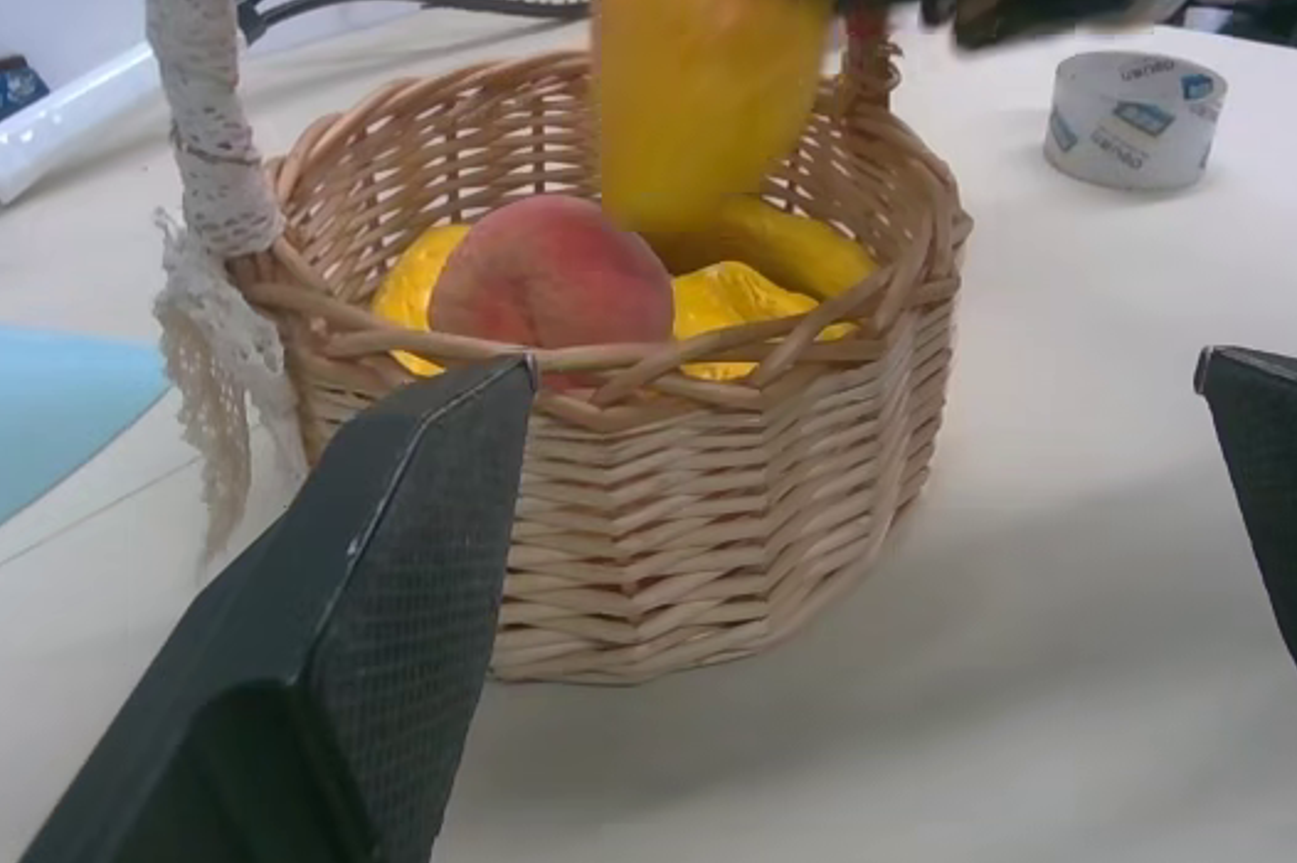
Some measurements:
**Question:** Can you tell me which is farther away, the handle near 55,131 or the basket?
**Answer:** The handle.

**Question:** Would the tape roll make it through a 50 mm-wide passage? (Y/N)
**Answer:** N.

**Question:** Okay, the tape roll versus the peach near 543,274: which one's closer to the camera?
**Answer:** The peach.

